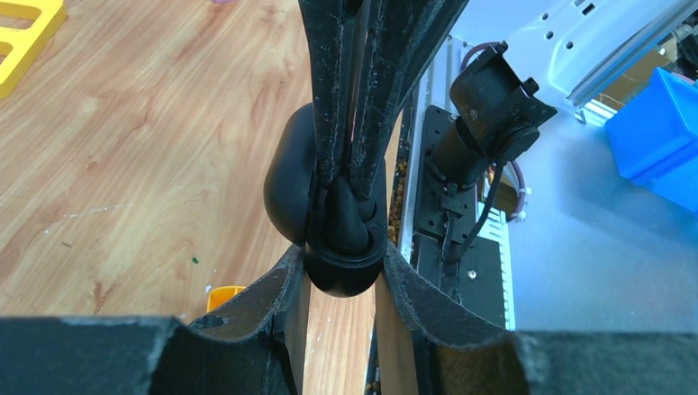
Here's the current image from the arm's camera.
depth to the spot at pixel (x=683, y=188): 23.0 inches
the spot at pixel (x=349, y=216) depth: 4.3 inches
Distance (the spot at pixel (x=340, y=217), the spot at pixel (x=349, y=216)): 0.1 inches
viewer distance to the spot at pixel (x=40, y=377): 1.2 inches
more distant: the spot at pixel (x=474, y=139) or the spot at pixel (x=666, y=8): The spot at pixel (x=666, y=8)
